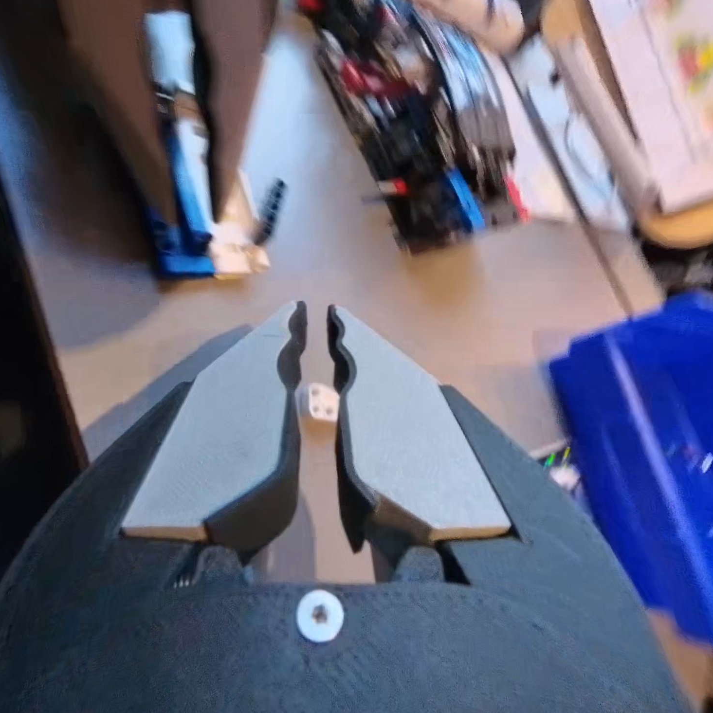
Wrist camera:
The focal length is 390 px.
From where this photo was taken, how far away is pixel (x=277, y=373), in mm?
97 mm.
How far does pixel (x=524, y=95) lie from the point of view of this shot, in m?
0.553 m.
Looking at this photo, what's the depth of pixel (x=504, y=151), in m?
0.278 m.
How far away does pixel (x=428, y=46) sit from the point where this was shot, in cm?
23.3 cm.
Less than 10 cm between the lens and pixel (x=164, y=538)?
Yes.
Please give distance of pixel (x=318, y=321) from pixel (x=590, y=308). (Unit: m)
0.359 m.
